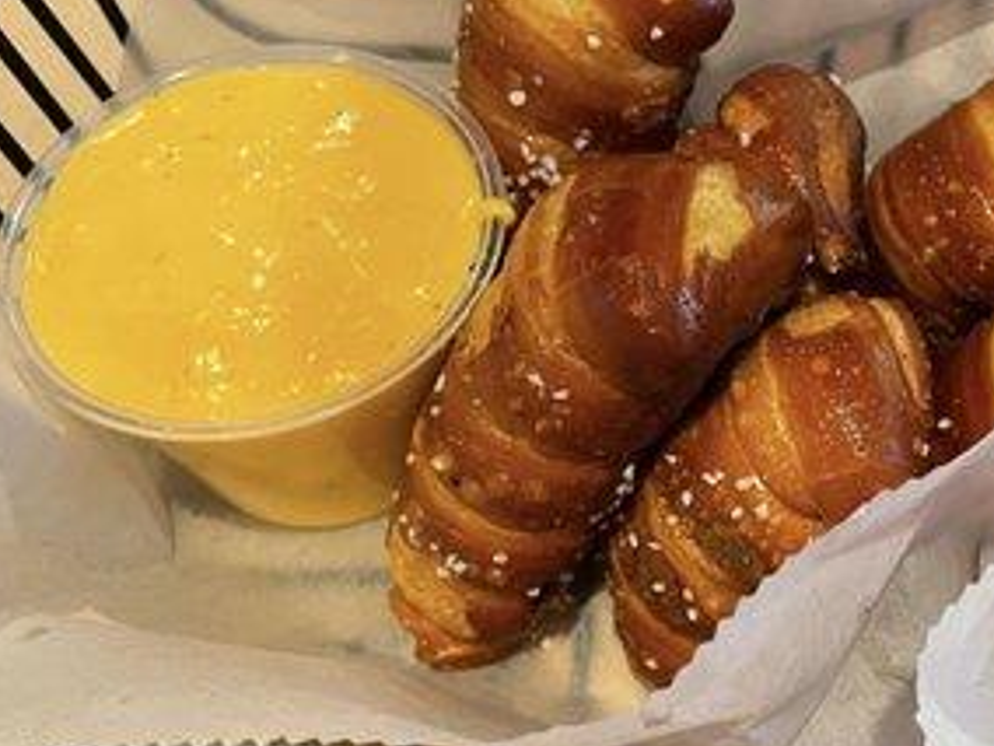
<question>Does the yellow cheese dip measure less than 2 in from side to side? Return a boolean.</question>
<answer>False</answer>
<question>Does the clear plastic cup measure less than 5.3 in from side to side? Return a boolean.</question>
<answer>True</answer>
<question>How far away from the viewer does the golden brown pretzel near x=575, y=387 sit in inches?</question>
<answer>About 13.0 in</answer>
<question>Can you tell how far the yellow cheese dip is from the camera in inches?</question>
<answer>About 14.7 in</answer>
